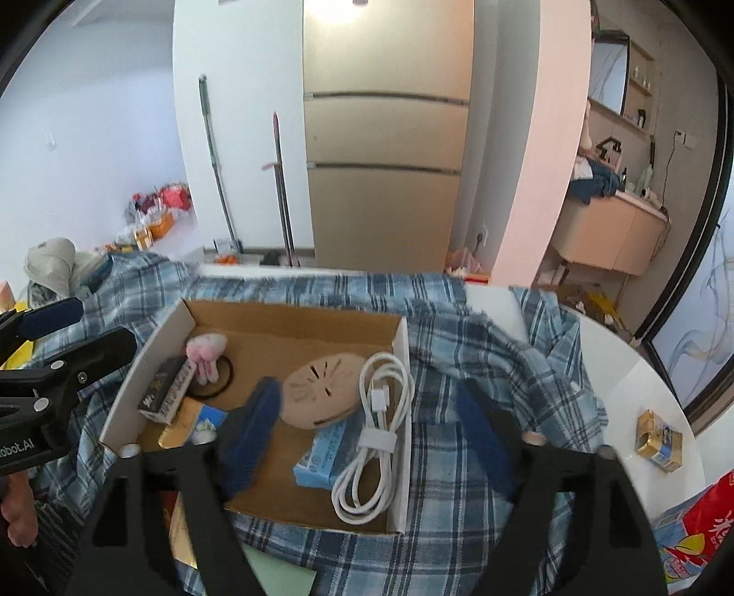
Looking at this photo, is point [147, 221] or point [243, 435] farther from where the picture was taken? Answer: Point [147, 221] is the farther one.
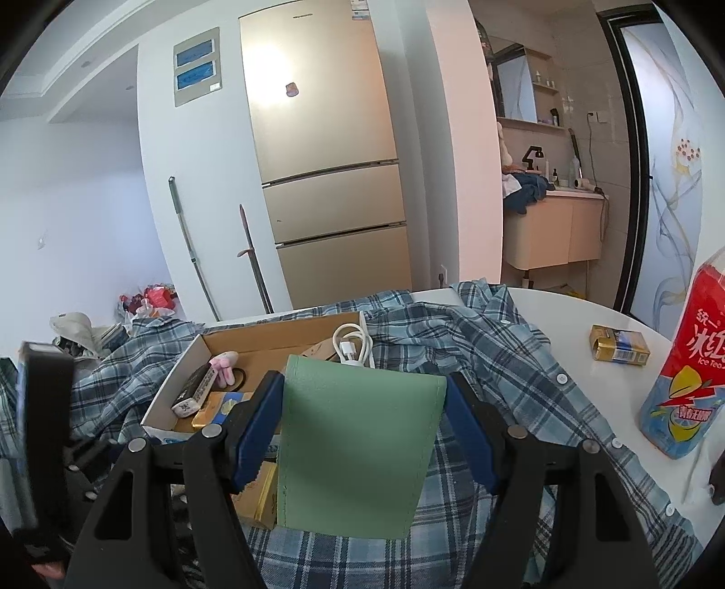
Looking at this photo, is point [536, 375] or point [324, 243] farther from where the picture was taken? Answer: Point [324, 243] is the farther one.
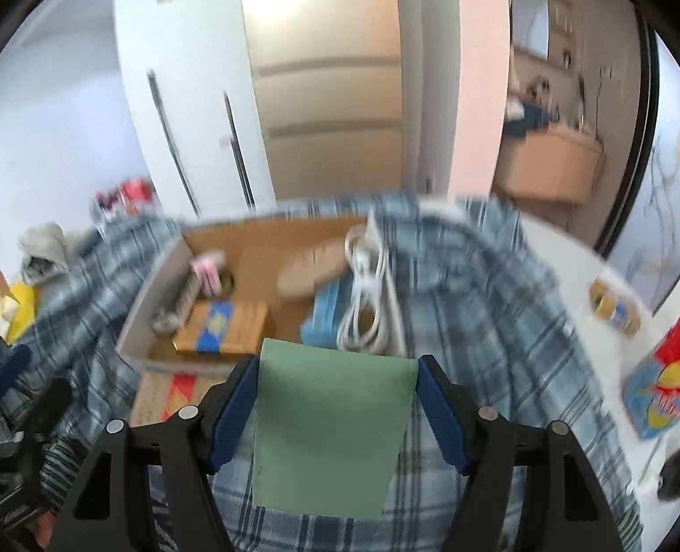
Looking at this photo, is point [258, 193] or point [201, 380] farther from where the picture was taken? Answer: Point [258, 193] is the farther one.
